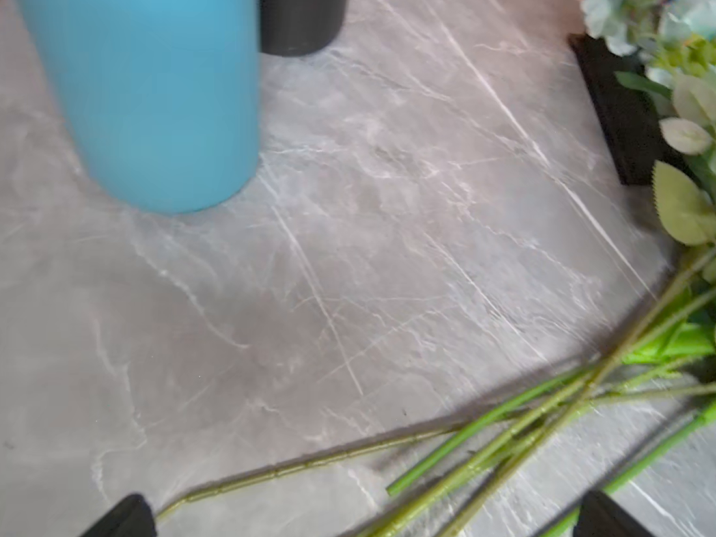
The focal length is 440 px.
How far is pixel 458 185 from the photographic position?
0.31 metres

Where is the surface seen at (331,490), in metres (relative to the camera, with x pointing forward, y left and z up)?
(0.215, 0.013, -0.102)

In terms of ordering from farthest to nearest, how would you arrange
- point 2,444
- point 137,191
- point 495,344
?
point 495,344 > point 137,191 > point 2,444

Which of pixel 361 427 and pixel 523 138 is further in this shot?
pixel 523 138

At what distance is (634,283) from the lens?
308 millimetres

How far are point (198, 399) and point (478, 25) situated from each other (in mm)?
362

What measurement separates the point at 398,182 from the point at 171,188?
0.14m

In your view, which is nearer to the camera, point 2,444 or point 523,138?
point 2,444

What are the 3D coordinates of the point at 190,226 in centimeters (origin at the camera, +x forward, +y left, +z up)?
(25.4, 9.6, 2.3)

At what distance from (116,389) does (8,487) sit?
52 mm

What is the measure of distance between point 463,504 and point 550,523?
0.05m

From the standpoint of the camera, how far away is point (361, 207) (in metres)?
0.28

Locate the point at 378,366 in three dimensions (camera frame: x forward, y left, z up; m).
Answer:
(0.245, -0.012, -0.051)

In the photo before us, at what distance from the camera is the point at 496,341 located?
266 millimetres

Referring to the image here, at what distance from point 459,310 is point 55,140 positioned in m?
0.26

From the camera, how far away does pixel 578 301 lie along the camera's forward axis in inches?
11.47

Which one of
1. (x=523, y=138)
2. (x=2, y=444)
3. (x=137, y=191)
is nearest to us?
(x=2, y=444)

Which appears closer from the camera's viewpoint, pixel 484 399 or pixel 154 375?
pixel 154 375

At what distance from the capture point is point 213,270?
0.810 feet

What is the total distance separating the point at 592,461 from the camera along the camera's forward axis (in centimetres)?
24.9

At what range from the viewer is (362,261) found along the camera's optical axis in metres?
0.27

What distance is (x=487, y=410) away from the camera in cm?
24.7

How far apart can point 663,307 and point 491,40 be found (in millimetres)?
248
